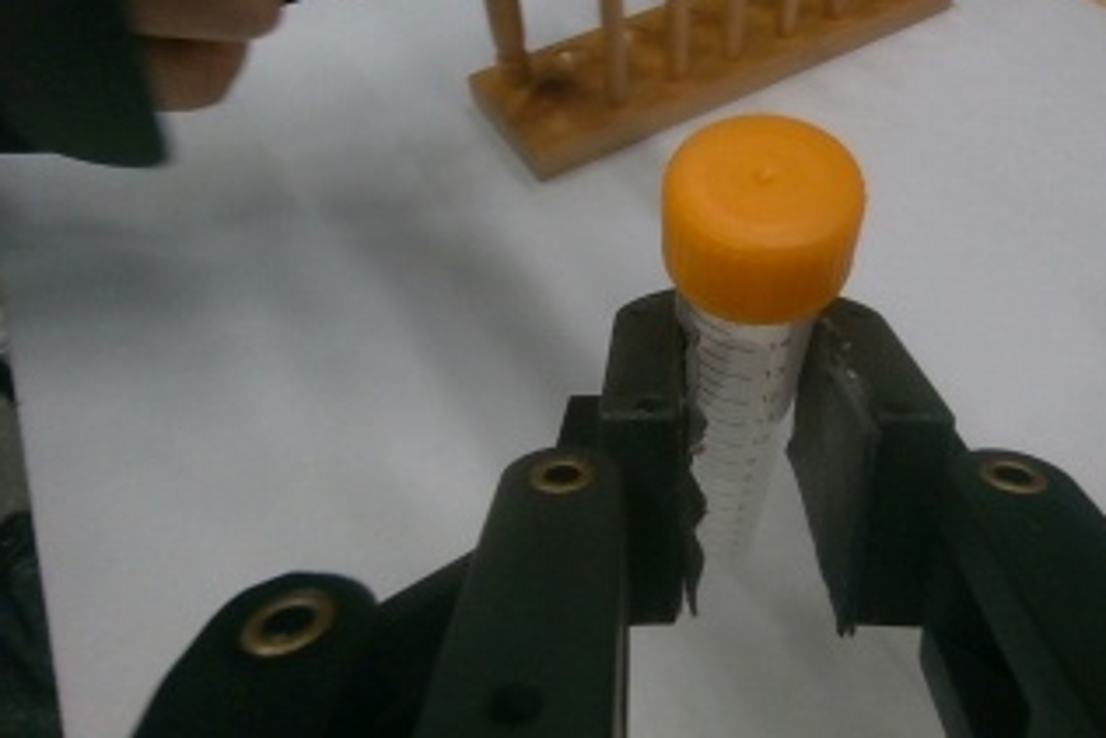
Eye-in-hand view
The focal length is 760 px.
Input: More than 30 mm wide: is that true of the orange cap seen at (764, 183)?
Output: No
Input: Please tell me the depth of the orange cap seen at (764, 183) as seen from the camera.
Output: I'd estimate 2.5 in.
